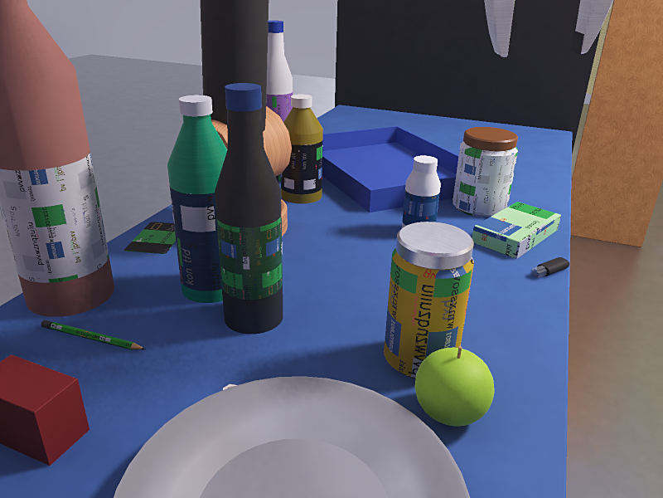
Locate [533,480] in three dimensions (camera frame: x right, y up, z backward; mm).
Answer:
(145, -166, -401)

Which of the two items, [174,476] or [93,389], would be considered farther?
[93,389]

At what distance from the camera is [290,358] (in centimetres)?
51.5

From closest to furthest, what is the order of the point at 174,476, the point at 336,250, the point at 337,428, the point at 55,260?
the point at 174,476 < the point at 337,428 < the point at 55,260 < the point at 336,250

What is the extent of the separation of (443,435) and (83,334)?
1.127 feet

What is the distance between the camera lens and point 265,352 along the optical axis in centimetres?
52.3

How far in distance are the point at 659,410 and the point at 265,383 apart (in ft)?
4.469

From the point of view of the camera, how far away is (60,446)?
1.332ft

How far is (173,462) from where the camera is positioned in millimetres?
389

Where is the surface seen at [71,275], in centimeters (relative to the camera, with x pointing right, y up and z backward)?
(-25.6, -2.7, -55.1)

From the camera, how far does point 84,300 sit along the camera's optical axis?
0.569 m

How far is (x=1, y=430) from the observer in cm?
40.8

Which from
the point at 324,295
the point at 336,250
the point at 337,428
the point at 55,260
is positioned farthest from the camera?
the point at 336,250

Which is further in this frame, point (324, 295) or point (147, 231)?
point (147, 231)

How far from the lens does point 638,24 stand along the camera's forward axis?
6.383 ft

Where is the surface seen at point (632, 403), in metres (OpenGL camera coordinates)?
(0.783, -0.402, -1.452)

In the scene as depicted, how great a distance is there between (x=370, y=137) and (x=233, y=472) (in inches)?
31.79

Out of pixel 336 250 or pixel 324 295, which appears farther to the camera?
pixel 336 250

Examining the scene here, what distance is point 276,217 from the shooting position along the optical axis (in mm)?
507

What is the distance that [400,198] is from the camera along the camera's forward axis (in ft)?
2.722

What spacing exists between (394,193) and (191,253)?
35.6cm

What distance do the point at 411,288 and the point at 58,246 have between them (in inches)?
13.25

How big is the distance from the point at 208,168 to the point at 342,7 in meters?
0.929
